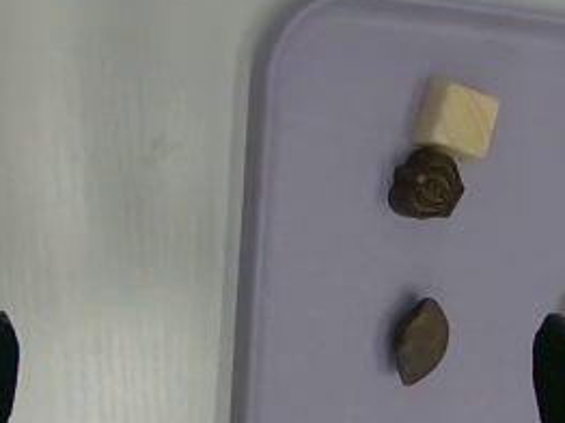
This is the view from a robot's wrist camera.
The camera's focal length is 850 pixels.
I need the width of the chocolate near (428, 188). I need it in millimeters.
about 26 mm
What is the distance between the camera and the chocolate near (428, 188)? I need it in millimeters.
about 307 mm
